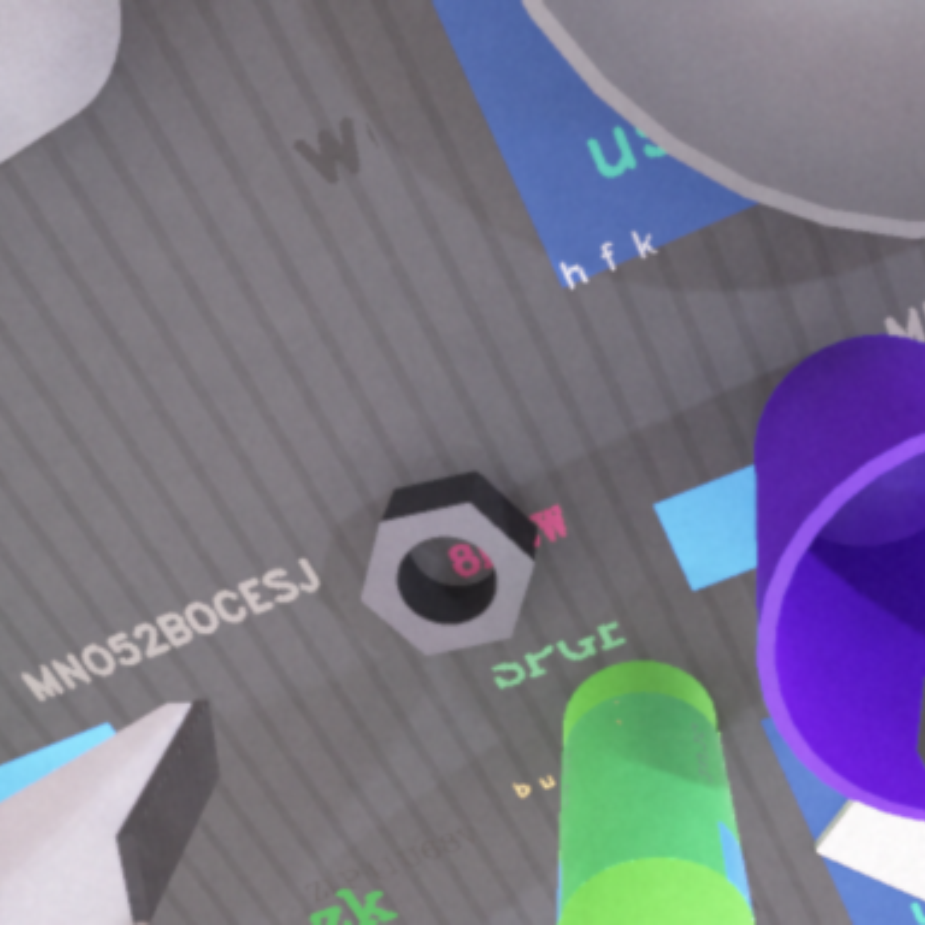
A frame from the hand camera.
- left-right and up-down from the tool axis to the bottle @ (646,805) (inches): right: 1; down: 3
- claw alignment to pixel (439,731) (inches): left: 1; down: 3
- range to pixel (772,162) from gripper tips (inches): 5
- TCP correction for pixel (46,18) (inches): left: 3; up: 4
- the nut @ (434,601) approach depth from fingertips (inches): 5
